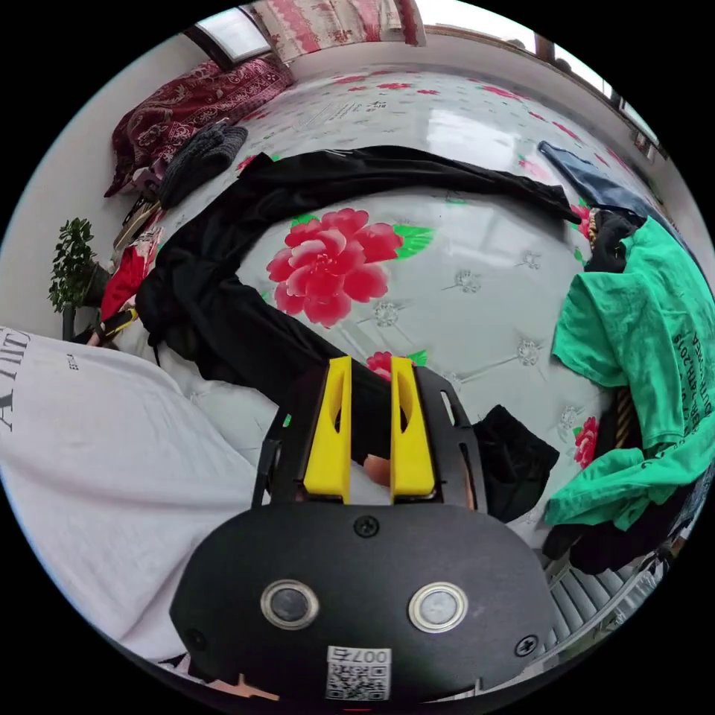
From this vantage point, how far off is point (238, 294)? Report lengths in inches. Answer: 11.7
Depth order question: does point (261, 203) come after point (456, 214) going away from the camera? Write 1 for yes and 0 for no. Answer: 1
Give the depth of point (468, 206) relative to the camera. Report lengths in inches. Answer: 10.7
